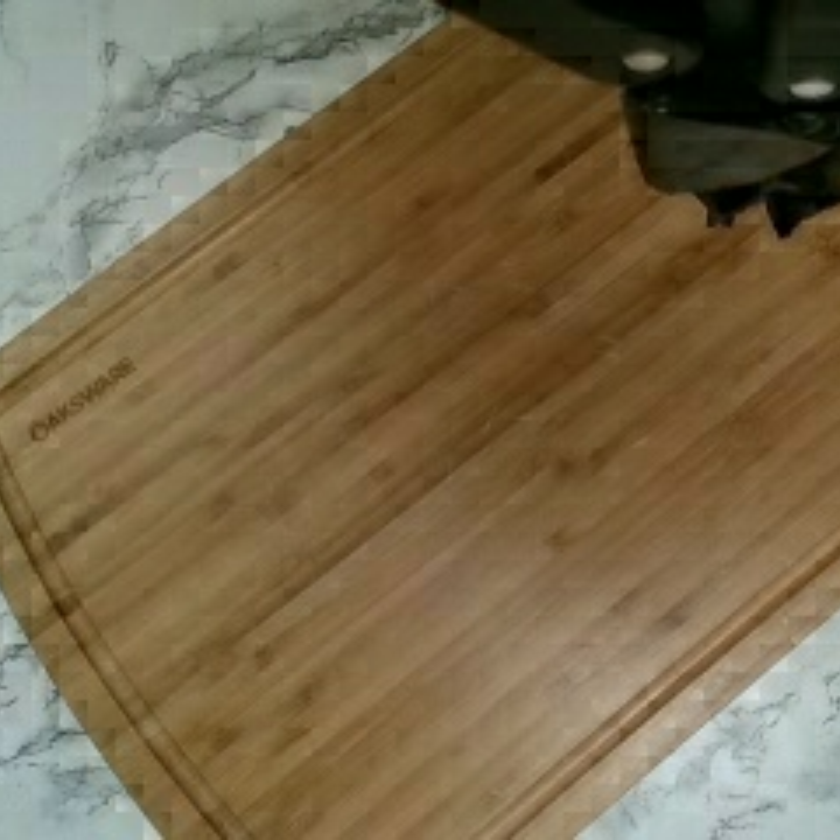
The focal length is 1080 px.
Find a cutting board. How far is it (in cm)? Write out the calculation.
Location: (509, 474)
Edge pixels: (301, 128), (729, 699)
Size in pixels = √((729 - 301)² + (699 - 128)²) = 714 px
Real size ≈ 29.7 cm
Distance from the camera = focal length × real size / size in pixels = 1080 × 29.7 / 714 = 44.9 cm
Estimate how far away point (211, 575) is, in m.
0.425
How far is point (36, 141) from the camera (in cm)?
47.1
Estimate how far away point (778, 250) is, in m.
0.444
